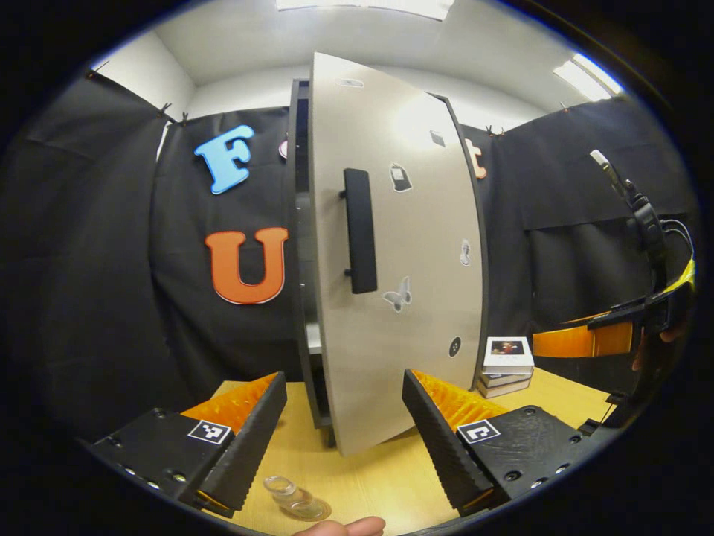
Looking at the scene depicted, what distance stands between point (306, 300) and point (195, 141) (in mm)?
1035

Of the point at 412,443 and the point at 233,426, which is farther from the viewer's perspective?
the point at 412,443

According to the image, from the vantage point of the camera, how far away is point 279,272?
79.8 centimetres

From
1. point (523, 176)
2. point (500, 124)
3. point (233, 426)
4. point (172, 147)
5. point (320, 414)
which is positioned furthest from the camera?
point (500, 124)

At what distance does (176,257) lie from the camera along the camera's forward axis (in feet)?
2.349

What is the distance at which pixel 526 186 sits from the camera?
0.999 metres

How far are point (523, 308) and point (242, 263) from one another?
138.7 centimetres

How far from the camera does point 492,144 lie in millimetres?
1064

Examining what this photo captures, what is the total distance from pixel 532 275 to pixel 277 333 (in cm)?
130.2

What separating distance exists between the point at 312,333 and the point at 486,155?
135.0cm

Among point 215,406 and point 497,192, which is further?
point 497,192

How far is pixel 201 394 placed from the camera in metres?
0.731

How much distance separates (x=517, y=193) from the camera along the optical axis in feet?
3.457

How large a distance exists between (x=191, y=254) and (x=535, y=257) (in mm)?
1607

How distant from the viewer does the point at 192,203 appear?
0.750 meters

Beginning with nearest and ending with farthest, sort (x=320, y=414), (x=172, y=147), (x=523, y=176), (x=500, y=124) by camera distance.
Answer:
(x=320, y=414) → (x=172, y=147) → (x=523, y=176) → (x=500, y=124)

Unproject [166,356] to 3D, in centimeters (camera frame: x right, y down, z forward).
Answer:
(-75.1, 39.9, 65.5)

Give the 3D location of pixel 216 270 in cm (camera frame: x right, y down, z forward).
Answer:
(-51.1, 1.0, 76.1)

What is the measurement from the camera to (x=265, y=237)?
803 millimetres

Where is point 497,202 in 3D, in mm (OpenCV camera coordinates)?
(741, -392, 1049)

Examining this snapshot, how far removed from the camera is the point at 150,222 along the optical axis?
2.188 ft

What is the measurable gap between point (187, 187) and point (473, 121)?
166.7 centimetres

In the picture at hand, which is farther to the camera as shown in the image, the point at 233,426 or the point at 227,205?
the point at 227,205
